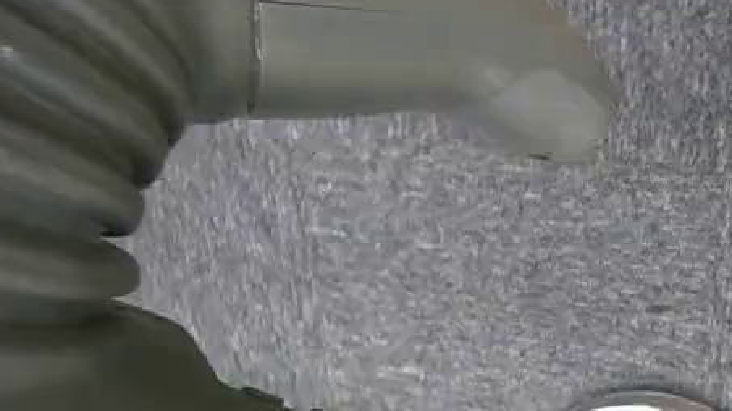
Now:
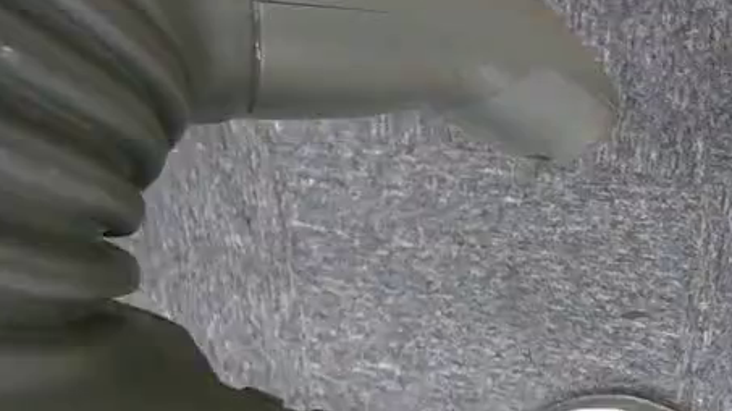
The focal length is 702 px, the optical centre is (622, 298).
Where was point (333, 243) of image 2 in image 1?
[354, 248]
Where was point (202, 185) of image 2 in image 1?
[222, 195]
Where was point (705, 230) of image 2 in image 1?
[730, 219]
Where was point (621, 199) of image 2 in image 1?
[643, 191]
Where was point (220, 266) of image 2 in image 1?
[242, 275]
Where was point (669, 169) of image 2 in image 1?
[691, 157]
